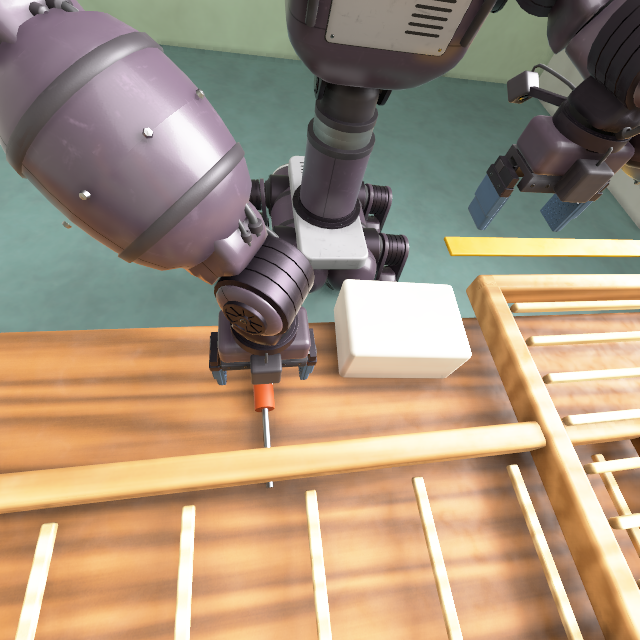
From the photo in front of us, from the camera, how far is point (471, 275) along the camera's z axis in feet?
5.872

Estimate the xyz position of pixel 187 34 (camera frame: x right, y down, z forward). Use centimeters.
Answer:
(-92.2, -198.8, 244.9)

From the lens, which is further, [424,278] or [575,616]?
[424,278]

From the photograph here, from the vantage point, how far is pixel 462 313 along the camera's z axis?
1.654 metres

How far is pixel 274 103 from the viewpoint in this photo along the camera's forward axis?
2318mm

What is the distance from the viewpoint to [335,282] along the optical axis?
39.81 inches

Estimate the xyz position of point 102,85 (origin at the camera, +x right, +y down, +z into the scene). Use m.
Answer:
(-0.113, -0.122, 0.184)

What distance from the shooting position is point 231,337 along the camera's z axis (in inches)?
14.06

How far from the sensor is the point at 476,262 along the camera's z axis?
1.844m

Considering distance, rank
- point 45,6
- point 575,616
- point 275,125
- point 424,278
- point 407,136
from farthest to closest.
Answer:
point 407,136
point 275,125
point 424,278
point 575,616
point 45,6

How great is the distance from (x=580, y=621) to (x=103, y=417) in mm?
654

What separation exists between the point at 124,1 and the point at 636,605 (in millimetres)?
3414

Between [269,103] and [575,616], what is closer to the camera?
[575,616]

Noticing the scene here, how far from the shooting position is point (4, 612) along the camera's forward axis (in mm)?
359

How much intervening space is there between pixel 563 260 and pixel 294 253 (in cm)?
217.6

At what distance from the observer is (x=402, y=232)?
6.149 feet

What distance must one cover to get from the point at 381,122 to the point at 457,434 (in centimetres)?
246.1

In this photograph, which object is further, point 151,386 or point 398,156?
point 398,156

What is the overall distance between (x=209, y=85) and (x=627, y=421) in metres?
2.730

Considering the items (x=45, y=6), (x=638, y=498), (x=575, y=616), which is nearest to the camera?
(x=45, y=6)

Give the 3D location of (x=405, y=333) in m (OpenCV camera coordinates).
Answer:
(0.122, 0.019, 0.500)

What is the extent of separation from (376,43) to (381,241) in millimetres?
539

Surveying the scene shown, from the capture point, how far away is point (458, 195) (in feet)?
6.934
